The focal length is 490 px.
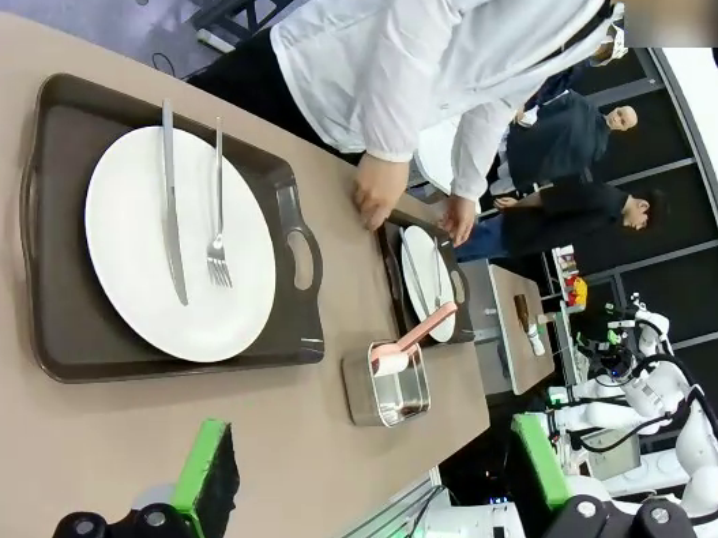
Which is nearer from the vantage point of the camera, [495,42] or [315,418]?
[315,418]

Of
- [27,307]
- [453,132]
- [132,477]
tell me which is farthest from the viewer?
[453,132]

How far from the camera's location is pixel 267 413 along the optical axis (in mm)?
549

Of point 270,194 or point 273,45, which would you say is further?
point 273,45

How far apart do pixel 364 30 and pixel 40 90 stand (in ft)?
1.654

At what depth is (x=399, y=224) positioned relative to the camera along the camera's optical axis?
1.019 meters

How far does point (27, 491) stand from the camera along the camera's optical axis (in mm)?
288

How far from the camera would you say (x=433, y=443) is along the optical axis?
902 millimetres

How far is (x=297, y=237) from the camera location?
0.711 metres

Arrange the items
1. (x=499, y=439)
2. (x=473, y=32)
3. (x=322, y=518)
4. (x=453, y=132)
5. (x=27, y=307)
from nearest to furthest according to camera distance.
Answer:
1. (x=27, y=307)
2. (x=322, y=518)
3. (x=473, y=32)
4. (x=453, y=132)
5. (x=499, y=439)

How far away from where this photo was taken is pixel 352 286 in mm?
802

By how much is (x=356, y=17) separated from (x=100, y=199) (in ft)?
1.668

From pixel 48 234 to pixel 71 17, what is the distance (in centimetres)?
149.6

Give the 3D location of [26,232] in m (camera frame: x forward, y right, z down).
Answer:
(0.350, -0.278, -0.034)

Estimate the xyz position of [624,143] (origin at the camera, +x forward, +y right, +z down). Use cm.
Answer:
(385.5, 233.6, -113.1)

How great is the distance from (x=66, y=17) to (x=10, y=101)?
1393 millimetres

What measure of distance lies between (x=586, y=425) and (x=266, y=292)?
1.909m

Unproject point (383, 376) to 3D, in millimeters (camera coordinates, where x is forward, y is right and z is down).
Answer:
(793, 40, 175)

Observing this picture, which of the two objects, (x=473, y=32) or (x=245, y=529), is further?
(x=473, y=32)

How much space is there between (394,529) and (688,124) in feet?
13.501

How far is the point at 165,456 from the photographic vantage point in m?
0.413

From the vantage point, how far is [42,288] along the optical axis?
1.152ft

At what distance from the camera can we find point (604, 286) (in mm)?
4070
